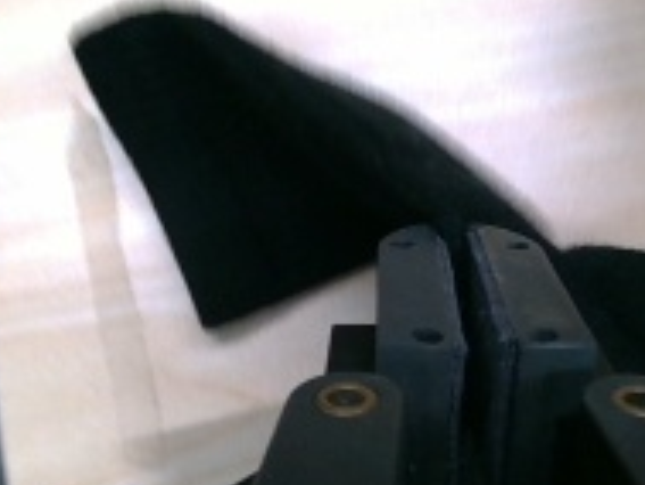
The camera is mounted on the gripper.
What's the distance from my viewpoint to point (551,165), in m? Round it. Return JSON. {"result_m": 0.18}
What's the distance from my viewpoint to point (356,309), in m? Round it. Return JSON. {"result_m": 0.17}
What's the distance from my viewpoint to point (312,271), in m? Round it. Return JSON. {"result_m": 0.17}
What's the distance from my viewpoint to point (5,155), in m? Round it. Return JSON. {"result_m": 0.19}
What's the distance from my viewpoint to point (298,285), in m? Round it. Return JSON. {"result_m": 0.17}
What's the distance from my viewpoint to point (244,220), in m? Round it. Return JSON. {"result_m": 0.18}
